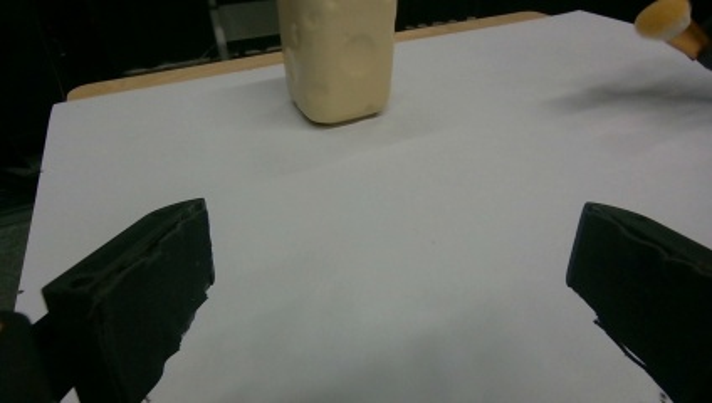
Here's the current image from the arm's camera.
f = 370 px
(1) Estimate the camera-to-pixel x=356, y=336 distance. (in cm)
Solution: 18.4 centimeters
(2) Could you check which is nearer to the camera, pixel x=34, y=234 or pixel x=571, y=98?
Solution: pixel x=34, y=234
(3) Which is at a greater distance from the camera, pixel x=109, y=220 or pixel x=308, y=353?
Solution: pixel x=109, y=220
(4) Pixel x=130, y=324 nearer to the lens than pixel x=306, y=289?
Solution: yes
